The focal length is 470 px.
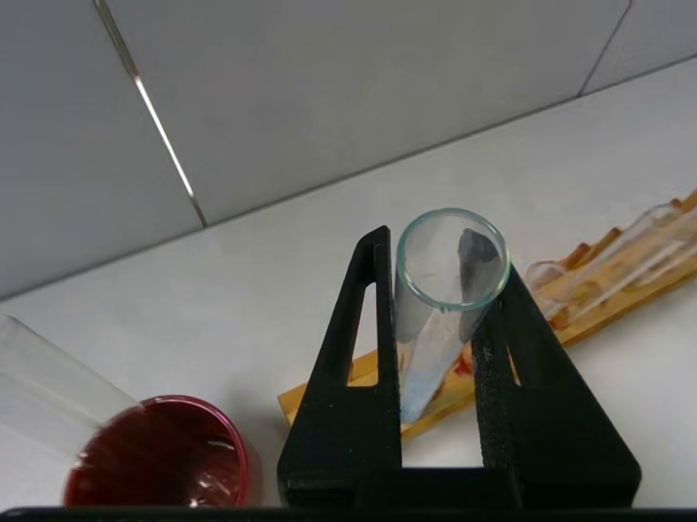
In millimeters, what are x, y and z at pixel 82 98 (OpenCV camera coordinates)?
(-142, -87, 262)

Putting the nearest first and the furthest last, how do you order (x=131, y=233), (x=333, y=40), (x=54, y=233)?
(x=333, y=40)
(x=54, y=233)
(x=131, y=233)

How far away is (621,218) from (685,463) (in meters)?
0.20

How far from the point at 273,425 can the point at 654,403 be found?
0.905ft

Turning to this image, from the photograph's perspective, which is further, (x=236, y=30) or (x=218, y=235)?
(x=218, y=235)

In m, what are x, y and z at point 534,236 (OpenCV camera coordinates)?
(0.161, -0.021, 0.393)

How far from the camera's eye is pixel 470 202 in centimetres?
40.9

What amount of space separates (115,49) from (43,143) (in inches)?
2.86

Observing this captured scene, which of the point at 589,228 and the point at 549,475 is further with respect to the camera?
the point at 589,228

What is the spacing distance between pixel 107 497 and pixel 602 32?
498 mm

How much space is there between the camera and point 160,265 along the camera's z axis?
382mm

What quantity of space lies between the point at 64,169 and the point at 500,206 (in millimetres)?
326

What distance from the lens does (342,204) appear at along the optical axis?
0.41 metres

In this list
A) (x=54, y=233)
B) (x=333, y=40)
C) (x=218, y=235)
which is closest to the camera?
(x=333, y=40)

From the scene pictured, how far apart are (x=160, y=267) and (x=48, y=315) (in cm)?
8.5

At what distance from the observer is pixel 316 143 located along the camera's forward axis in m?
0.37

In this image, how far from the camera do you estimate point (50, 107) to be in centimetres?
25.9

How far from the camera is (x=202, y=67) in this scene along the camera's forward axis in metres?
0.27

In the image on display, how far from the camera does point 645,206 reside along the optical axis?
40.8 cm

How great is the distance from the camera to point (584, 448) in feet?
0.22

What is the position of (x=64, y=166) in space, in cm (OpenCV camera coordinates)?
(-16.9, -5.7, 29.3)

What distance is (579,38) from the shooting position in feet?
1.28

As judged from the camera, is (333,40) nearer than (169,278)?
Yes
